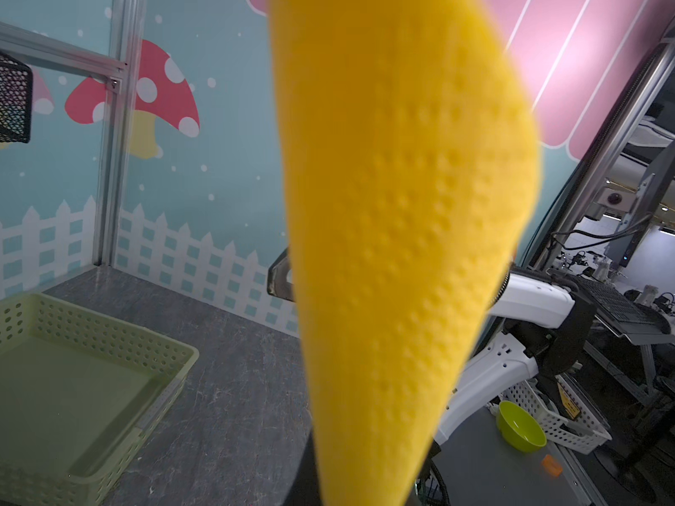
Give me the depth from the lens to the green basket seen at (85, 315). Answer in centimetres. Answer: 49.7
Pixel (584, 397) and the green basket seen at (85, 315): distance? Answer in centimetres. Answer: 121.2
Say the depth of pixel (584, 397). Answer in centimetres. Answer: 79.5
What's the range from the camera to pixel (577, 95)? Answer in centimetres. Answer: 55.2
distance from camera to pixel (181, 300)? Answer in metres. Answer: 0.719
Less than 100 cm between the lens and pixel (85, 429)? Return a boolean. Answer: True
